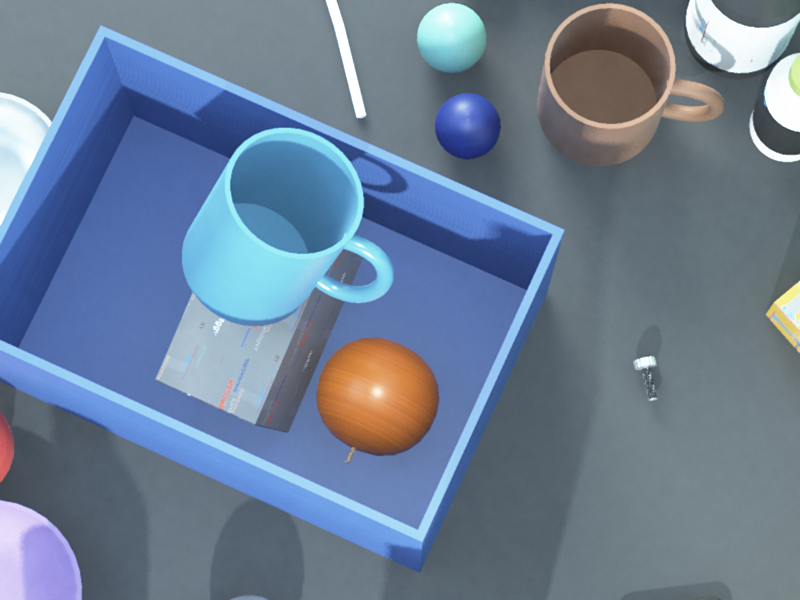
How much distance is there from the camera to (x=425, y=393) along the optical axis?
5.082 feet

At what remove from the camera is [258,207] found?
5.019ft

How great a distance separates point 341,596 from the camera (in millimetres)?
1588

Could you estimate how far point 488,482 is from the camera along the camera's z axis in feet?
5.260

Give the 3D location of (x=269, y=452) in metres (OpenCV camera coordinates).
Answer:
(-0.083, 0.097, 1.604)

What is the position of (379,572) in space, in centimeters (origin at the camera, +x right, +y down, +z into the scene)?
(-1.3, 17.2, 159.1)

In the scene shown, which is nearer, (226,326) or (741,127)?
(226,326)

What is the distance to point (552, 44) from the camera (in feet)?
5.155

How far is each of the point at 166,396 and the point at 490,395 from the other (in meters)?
0.252

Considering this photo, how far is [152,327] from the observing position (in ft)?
5.319

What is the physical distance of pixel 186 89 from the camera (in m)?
1.522

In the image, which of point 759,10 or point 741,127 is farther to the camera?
point 741,127

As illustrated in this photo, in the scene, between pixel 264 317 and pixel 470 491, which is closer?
pixel 264 317

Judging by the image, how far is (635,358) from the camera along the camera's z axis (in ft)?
5.316

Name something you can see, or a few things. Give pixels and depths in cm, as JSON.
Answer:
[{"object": "ball", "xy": [451, 38], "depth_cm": 161.9}]

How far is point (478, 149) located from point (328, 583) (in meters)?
0.293

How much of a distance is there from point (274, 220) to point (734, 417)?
1.072 ft

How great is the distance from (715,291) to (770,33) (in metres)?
0.174
